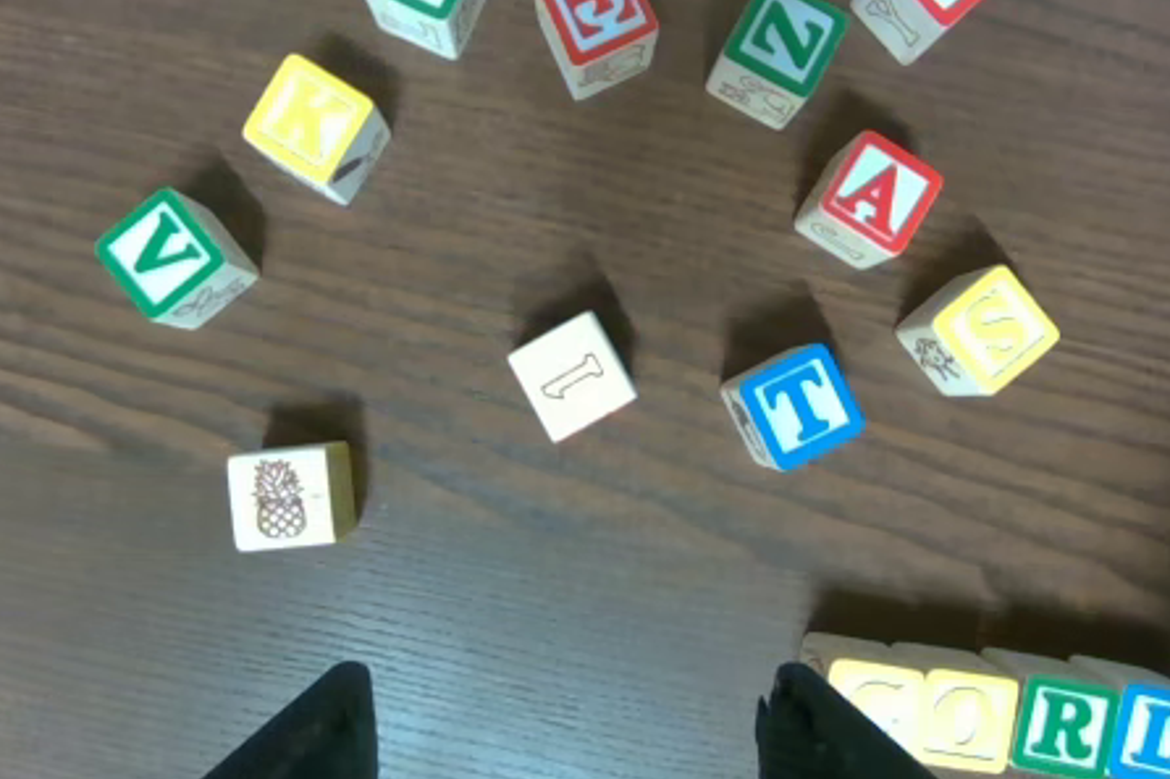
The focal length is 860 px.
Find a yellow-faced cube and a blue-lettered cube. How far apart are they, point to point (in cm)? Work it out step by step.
Yellow-faced cube: at (321, 135), depth ~ 25.6 cm
Blue-lettered cube: at (793, 407), depth ~ 26.0 cm
Offset across the image ~ 16.5 cm
Depth offset = 26.0 - 25.6 = 0.4 cm
Straight-line distance = sqrt(offset across the image**2 + depth offset**2) = sqrt(16.5**2 + 0.4**2) = 16.5 cm
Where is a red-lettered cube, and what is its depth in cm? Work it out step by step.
Position in the image: (867, 203)
Edges: (837, 253), (901, 151)
Size in pixels = sqrt((901 - 837)**2 + (253 - 151)**2) = 120 px
Real size ~ 3.6 cm
Distance from the camera = focal length * real size / size in pixels = 860 * 3.6 / 120 = 25.8 cm
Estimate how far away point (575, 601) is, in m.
0.290
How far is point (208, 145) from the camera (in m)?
0.286
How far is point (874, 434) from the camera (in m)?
0.290
